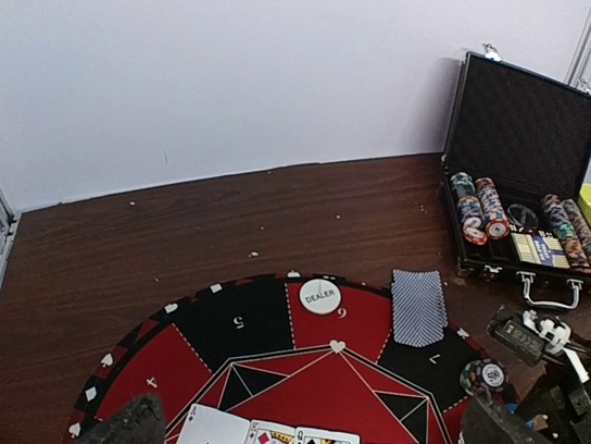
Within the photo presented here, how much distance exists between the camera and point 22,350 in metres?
0.325

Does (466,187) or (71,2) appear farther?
(466,187)

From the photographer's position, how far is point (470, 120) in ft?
1.792

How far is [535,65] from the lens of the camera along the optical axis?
62.0 cm

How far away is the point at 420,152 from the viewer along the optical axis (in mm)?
689

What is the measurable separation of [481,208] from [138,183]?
0.540 metres

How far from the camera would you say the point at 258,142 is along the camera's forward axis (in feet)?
1.897

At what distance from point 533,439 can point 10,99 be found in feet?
2.007

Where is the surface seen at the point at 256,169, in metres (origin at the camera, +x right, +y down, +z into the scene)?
(-0.065, -0.088, 0.608)

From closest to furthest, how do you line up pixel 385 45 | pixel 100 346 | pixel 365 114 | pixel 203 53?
1. pixel 100 346
2. pixel 203 53
3. pixel 385 45
4. pixel 365 114

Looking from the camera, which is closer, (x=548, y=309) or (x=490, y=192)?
(x=548, y=309)

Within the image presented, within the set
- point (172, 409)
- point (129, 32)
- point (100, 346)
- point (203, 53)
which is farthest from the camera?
point (203, 53)

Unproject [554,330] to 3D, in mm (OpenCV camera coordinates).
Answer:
(197, 82, 222)

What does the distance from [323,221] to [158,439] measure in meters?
0.440

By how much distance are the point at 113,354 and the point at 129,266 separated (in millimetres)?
125

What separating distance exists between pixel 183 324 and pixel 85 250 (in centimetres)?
19.1

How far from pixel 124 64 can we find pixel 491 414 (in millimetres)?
525

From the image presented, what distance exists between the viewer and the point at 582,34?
22.96 inches

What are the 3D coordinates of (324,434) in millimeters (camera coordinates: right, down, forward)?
(25, 192, 292)

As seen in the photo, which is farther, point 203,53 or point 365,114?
point 365,114

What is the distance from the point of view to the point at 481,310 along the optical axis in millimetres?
415

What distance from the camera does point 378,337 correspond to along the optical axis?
38.0 centimetres

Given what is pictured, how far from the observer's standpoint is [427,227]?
522 mm
